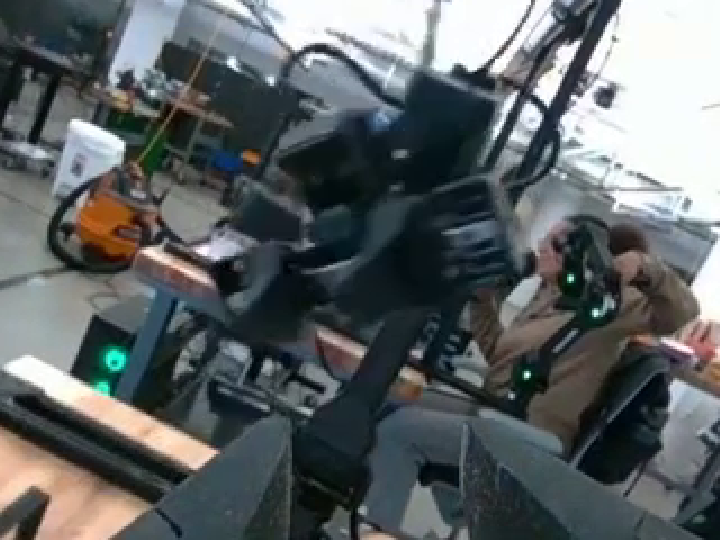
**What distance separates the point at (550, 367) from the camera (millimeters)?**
About 1968 millimeters.

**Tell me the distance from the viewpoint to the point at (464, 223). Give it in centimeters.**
About 38.3 centimeters.

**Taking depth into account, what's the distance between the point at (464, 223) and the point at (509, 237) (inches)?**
About 0.9 inches.

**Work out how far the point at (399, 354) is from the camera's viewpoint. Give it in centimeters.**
About 74.0 centimeters.

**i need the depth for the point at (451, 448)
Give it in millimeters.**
About 1987 millimeters.

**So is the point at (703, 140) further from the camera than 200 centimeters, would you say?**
Yes.

